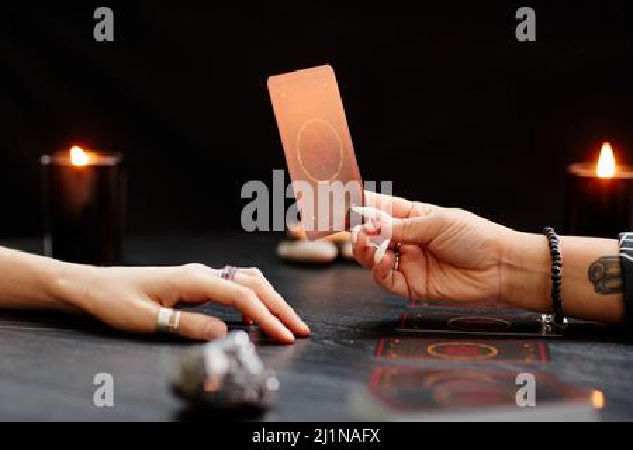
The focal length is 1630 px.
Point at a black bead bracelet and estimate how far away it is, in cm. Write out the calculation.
Pixel: (556, 276)
Opposite edges: (550, 227), (560, 325)
Size in the image = √((560 − 550)² + (325 − 227)²) = 99 px
Physical size ≈ 6.6 cm
Distance from the camera = focal length × physical size ÷ size in the image = 1630 × 6.6 ÷ 99 = 108.7 cm
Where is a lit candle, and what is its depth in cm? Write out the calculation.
Pixel: (83, 206)
Opposite edges: (78, 146), (89, 263)
Size in the image = √((89 − 78)² + (263 − 146)²) = 118 px
Physical size ≈ 9.0 cm
Distance from the camera = focal length × physical size ÷ size in the image = 1630 × 9.0 ÷ 118 = 124.3 cm
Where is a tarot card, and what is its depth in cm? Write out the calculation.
Pixel: (471, 397)
Opposite edges: (353, 394), (601, 400)
Size in the image = √((601 − 353)² + (400 − 394)²) = 248 px
Physical size ≈ 14.0 cm
Distance from the camera = focal length × physical size ÷ size in the image = 1630 × 14.0 ÷ 248 = 92.0 cm
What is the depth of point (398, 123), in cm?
149.4
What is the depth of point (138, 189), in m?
1.52
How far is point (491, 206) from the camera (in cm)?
150.3
